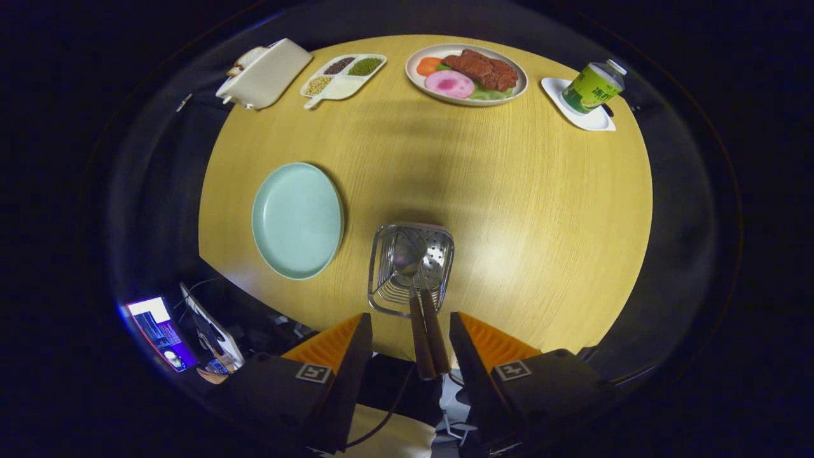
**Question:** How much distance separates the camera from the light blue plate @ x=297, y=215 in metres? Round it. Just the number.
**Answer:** 0.31

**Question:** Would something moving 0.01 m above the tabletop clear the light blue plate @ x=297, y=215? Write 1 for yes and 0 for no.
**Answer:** 0

